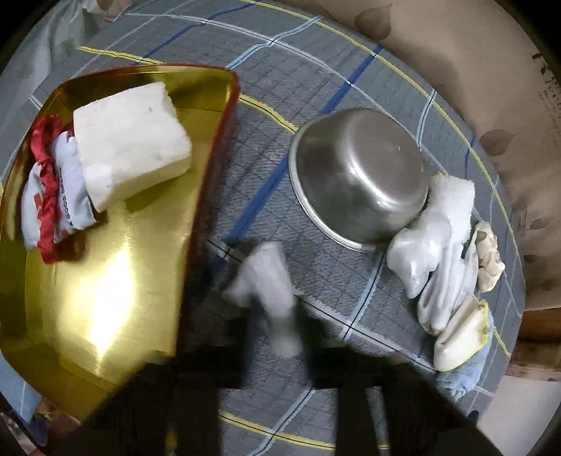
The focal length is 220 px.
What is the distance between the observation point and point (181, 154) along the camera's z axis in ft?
0.354

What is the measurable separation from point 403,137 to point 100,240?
0.776 feet

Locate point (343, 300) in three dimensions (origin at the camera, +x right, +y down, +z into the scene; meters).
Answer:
(0.049, 0.042, 0.148)

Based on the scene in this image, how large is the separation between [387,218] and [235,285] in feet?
0.364

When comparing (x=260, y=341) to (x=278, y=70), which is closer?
(x=260, y=341)

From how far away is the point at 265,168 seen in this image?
5.81 inches

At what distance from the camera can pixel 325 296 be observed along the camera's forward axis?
145 millimetres

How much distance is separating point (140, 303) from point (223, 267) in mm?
63

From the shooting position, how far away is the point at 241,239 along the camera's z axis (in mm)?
138

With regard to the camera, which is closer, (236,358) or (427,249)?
(236,358)

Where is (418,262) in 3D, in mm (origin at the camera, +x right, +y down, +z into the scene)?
(99, 15, 127)

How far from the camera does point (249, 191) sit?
0.143 meters

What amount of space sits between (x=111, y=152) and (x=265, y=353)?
6.21 inches

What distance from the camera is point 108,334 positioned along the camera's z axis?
10.8 centimetres

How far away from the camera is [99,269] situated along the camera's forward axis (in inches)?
4.42

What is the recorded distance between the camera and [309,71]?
17.0 centimetres

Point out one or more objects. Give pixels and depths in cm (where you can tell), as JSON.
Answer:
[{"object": "small white wrapped packet", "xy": [270, 281], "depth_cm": 11.8}, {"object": "gold tray", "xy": [116, 316], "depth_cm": 11.2}, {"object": "white foam block", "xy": [133, 140], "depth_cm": 9.3}, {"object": "red-and-white pouch", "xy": [53, 189]}, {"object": "upturned steel bowl", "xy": [358, 175], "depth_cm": 12.3}]

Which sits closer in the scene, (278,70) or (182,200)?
(182,200)
